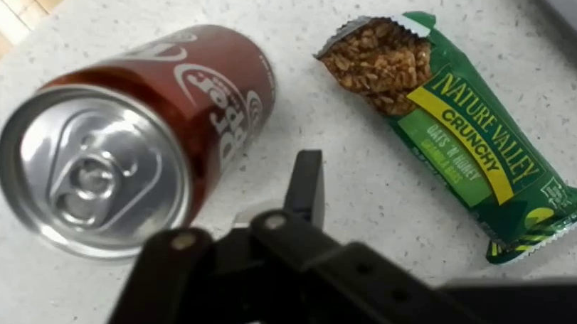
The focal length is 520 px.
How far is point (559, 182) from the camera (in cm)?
22.8
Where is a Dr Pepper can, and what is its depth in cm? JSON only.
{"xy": [125, 137], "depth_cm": 13.8}
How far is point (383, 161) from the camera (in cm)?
24.8
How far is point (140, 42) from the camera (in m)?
0.236
